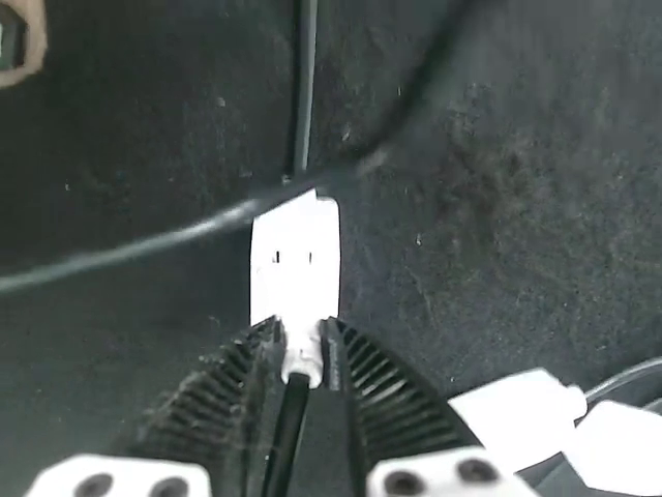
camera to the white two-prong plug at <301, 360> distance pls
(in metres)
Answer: The depth is 0.125 metres.
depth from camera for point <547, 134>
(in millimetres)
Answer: It's about 160 millimetres away.
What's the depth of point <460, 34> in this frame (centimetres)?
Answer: Estimated at 14.5 centimetres.
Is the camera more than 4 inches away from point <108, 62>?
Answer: yes
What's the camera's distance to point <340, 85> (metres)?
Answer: 0.149 metres.
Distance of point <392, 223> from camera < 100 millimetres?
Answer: no
